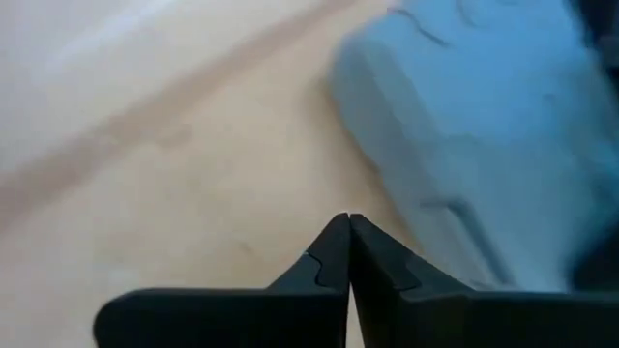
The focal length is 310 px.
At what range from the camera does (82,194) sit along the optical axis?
0.12m

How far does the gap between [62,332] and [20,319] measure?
1.4 cm

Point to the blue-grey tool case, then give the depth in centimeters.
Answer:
(464, 127), 13.6 centimeters

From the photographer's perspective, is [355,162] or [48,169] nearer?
[48,169]

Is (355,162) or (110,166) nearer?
(110,166)

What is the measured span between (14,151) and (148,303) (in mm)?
129

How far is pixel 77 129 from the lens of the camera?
126 mm

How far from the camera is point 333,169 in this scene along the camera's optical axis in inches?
6.18

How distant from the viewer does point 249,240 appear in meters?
0.14

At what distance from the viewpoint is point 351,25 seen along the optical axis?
0.17 meters

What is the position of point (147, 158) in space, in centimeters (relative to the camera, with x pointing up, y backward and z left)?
(0.8, -13.2, 7.0)

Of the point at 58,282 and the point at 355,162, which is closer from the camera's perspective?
the point at 58,282

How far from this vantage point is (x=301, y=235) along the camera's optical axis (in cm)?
14.9

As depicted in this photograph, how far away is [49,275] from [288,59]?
5.37 inches

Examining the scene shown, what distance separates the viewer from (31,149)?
12.1cm

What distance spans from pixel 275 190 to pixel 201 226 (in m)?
0.04

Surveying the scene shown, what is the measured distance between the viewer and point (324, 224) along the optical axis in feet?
0.50

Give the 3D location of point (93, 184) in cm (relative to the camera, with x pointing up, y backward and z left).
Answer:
(-0.3, -12.6, 8.9)
